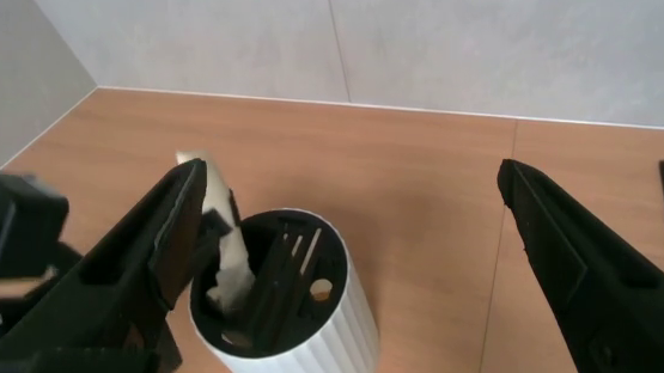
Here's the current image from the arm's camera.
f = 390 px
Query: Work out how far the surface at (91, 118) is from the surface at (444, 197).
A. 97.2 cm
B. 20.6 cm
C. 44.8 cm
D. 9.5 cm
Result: A.
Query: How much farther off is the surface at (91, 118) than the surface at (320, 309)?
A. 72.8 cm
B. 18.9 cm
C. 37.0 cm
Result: A.
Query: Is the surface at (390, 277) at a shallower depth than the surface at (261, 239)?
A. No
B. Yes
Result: A.
